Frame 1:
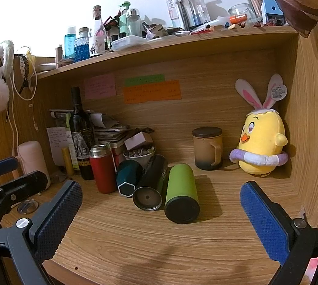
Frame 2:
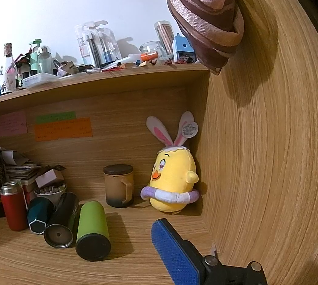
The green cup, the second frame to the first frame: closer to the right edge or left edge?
Right edge.
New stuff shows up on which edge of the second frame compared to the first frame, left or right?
Right.
